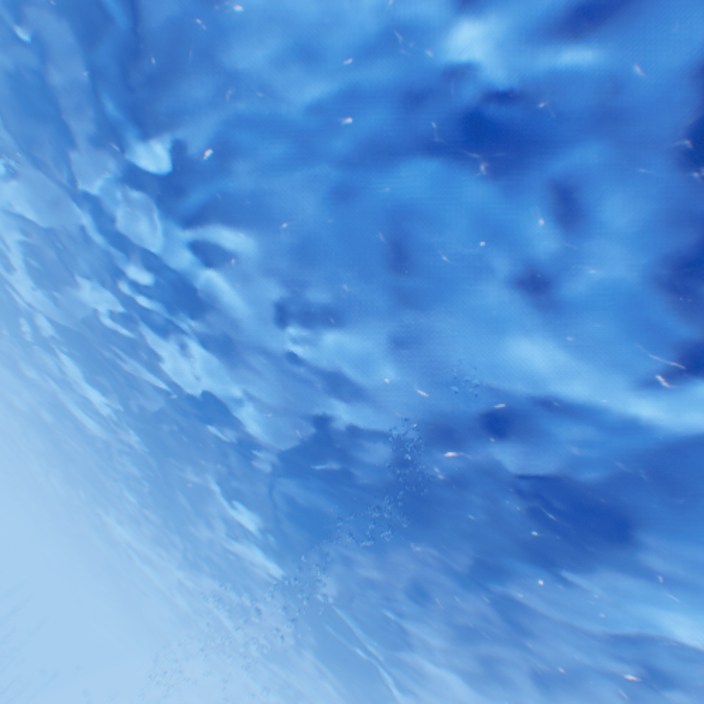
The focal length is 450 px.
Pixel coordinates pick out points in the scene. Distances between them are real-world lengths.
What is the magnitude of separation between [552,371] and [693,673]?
23.5 feet

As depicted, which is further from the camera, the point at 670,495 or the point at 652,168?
the point at 670,495

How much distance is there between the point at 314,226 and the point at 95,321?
481 inches

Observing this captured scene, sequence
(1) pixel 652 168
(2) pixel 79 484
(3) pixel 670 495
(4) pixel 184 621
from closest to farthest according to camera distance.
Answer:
(1) pixel 652 168, (3) pixel 670 495, (2) pixel 79 484, (4) pixel 184 621

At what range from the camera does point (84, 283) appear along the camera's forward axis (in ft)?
53.5

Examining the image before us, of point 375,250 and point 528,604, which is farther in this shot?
point 528,604

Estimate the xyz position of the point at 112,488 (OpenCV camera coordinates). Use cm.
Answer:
(-1441, 825, 2785)

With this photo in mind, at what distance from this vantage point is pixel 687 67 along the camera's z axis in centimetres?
483

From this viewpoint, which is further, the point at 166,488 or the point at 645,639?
the point at 166,488

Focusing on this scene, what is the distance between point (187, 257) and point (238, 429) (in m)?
5.78

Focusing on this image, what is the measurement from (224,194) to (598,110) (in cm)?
741

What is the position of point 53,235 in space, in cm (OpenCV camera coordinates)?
(-1016, -396, 1590)

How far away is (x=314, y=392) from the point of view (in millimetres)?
11563

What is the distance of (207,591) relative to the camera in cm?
2691

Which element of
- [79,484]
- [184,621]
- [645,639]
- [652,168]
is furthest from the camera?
[184,621]

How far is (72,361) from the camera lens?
20.9 m

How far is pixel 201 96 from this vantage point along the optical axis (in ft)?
29.9

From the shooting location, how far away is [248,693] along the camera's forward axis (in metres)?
34.4

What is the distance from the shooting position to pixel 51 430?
2948 centimetres

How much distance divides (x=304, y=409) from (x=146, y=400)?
359 inches

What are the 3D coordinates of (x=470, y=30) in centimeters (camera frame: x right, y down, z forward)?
(155, -419, 588)

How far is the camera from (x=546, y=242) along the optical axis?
655 centimetres

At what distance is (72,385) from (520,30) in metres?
23.8
